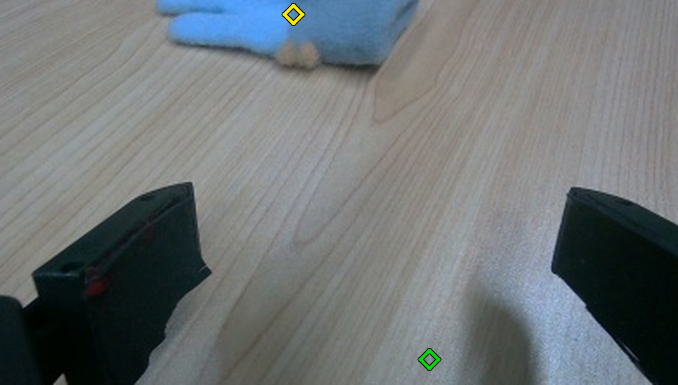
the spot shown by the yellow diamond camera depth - 16.8 cm
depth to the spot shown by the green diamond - 10.0 cm
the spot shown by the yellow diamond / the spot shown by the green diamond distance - 14.9 cm
